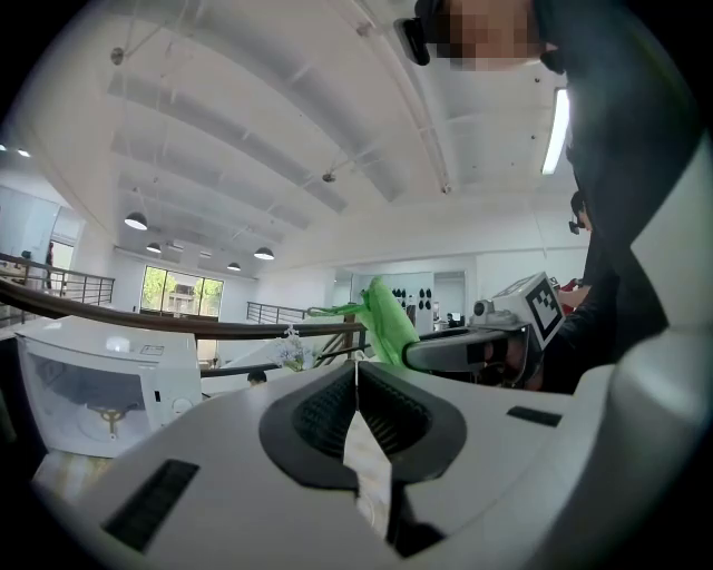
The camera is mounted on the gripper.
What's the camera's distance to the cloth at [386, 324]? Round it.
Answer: 15 centimetres
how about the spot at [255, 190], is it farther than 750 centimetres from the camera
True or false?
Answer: false
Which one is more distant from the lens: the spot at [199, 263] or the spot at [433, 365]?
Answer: the spot at [199, 263]
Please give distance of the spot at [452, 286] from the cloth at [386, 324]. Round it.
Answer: 513 centimetres
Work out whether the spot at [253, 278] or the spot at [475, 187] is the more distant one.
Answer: the spot at [253, 278]
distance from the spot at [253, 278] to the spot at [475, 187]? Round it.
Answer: 664 centimetres
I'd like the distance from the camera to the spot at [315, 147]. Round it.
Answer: 231 centimetres
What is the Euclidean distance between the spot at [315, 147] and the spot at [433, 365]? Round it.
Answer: 327 centimetres
